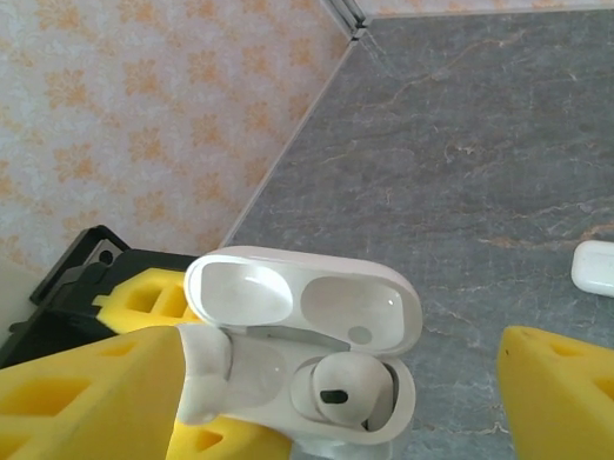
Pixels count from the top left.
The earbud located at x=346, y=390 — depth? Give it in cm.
10.7cm

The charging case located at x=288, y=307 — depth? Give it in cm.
11.4cm

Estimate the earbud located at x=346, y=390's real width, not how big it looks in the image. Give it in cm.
1.6cm

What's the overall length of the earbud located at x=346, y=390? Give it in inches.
1.0in

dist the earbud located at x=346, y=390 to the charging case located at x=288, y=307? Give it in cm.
2.3cm

